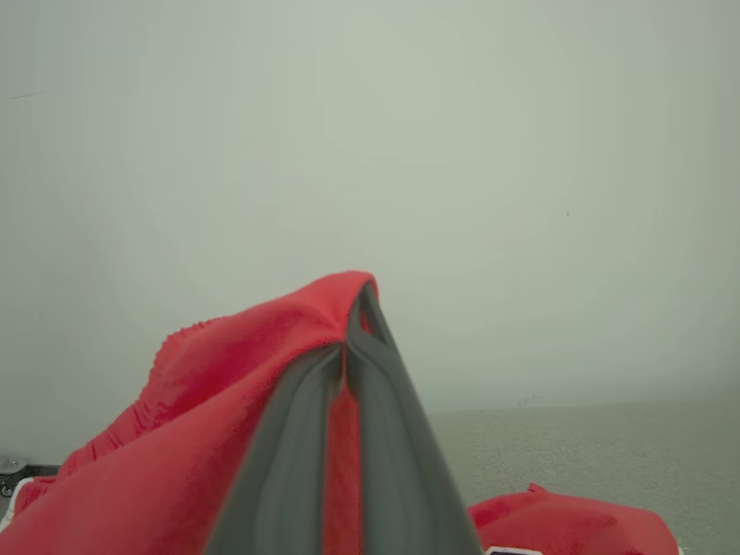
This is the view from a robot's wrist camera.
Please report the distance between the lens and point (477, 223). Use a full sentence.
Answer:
Point (477, 223) lies at roughly 0.770 m from the camera.
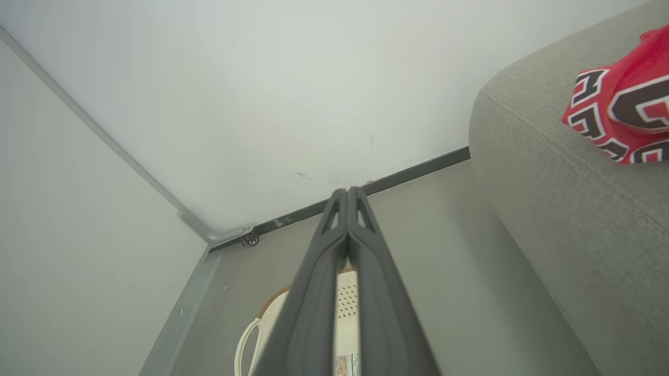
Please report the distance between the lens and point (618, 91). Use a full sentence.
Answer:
Point (618, 91) lies at roughly 0.165 m from the camera.
